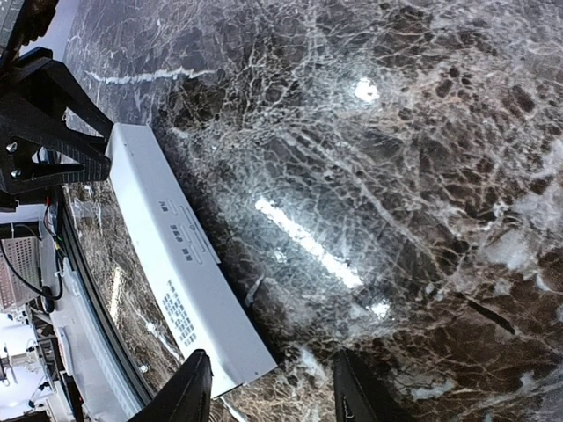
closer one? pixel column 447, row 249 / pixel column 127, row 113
pixel column 447, row 249

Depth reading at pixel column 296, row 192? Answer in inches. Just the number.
4.1

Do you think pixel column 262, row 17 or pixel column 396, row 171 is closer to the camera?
pixel column 396, row 171

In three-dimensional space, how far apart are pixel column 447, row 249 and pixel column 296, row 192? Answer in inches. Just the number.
2.1

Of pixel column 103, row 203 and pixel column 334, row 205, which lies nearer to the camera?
pixel column 334, row 205

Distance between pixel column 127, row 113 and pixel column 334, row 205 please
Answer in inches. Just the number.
7.0

